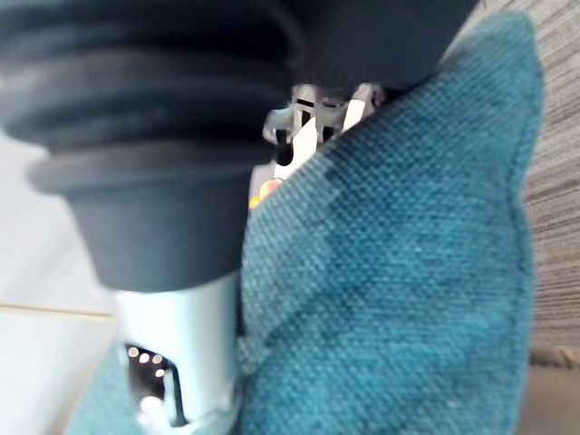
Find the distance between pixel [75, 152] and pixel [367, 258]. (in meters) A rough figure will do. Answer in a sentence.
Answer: The distance separating pixel [75, 152] and pixel [367, 258] is roughly 0.08 m.
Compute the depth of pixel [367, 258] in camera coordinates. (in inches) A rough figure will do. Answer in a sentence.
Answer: The distance between the lens and pixel [367, 258] is 3 in.
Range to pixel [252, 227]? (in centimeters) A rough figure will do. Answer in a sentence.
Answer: Measured from the camera, pixel [252, 227] is 10 cm away.
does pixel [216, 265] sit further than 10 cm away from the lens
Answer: no
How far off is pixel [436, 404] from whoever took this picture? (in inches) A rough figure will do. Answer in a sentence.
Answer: From where the picture was taken, pixel [436, 404] is about 3 in away.
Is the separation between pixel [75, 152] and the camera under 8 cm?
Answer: yes
